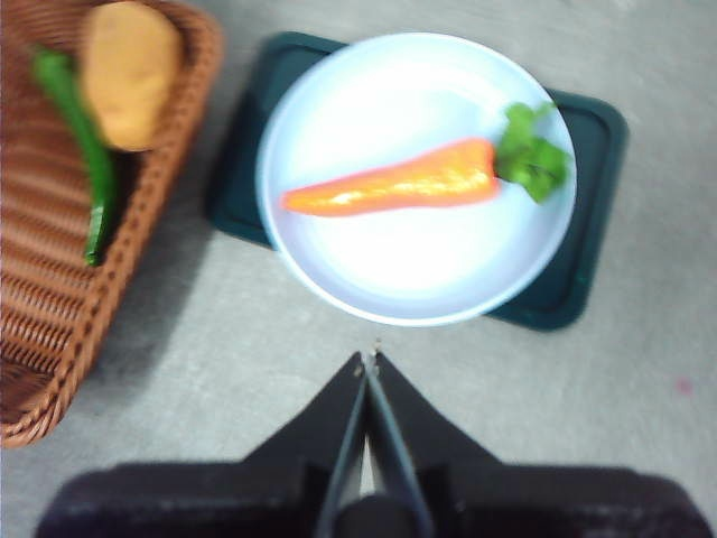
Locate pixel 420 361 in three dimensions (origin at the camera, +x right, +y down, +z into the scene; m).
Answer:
(0.034, 0.060, 0.321)

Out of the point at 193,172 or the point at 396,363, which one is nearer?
the point at 396,363

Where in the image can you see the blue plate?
(416, 287)

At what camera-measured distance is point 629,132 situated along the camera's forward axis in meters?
0.339

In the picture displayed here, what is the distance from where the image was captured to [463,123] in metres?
0.341

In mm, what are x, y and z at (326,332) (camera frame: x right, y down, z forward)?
(-27, 43, 331)

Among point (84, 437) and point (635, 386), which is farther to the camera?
point (84, 437)

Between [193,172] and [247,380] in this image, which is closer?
[247,380]

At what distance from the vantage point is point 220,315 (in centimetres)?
34.1

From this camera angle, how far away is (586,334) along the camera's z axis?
1.033ft

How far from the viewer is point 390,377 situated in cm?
11.1

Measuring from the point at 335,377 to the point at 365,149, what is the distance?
0.258 meters

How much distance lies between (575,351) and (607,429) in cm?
4.8

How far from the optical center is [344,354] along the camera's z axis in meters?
0.327

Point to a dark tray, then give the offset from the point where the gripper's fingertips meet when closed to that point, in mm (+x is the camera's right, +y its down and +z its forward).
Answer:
(571, 279), offset (127, -22, 194)

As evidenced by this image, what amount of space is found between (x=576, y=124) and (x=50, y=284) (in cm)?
37.1

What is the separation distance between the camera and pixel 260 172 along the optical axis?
0.325 m

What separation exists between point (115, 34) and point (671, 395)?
39.3 centimetres

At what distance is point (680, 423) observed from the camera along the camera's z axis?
299mm
